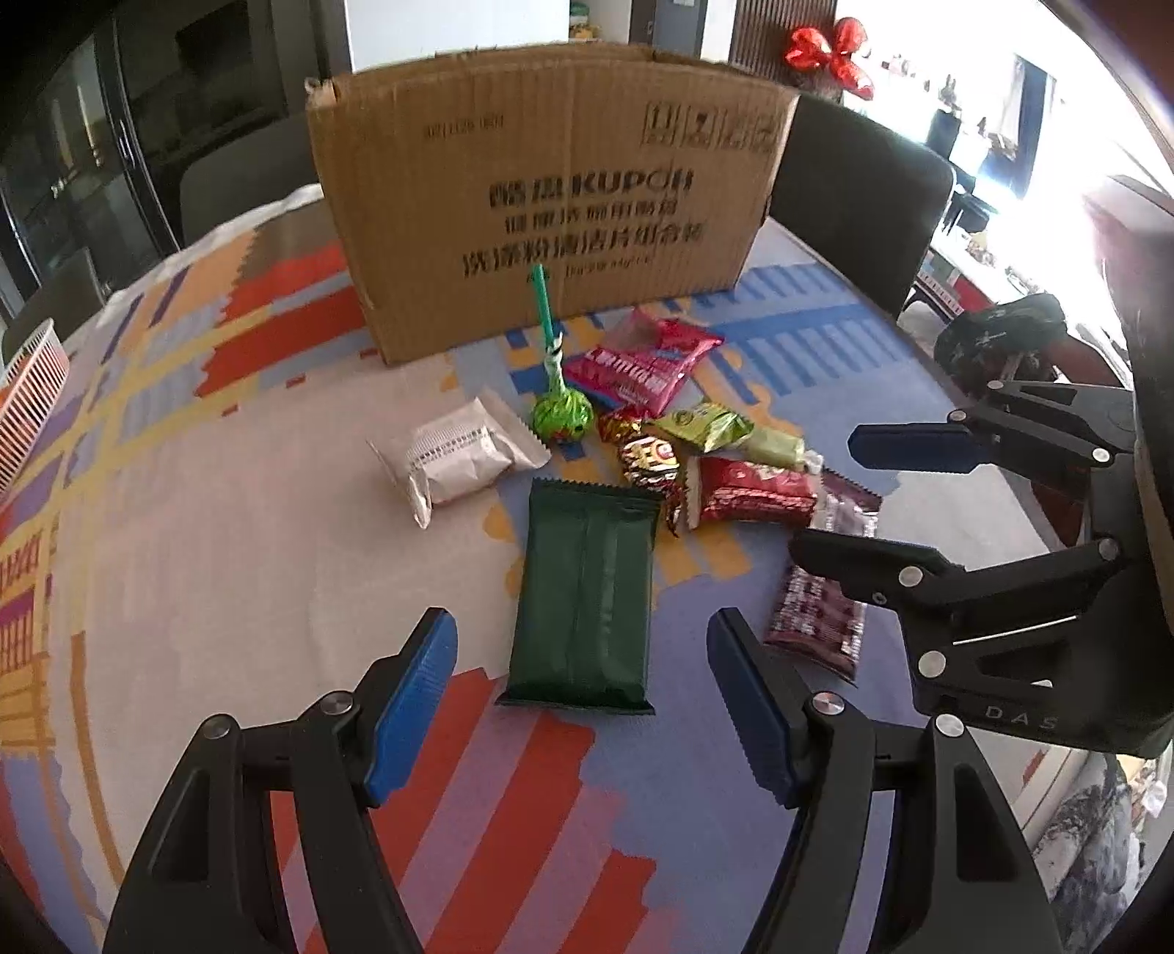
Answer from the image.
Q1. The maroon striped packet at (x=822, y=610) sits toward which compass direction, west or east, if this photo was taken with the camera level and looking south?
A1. west

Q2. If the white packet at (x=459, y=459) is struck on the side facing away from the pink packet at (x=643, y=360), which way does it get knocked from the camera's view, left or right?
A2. right

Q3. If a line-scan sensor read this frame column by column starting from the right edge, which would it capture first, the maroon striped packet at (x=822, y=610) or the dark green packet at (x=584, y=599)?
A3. the maroon striped packet

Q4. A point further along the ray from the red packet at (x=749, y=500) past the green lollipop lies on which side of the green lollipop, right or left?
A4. left

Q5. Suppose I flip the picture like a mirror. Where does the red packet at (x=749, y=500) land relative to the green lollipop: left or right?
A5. left

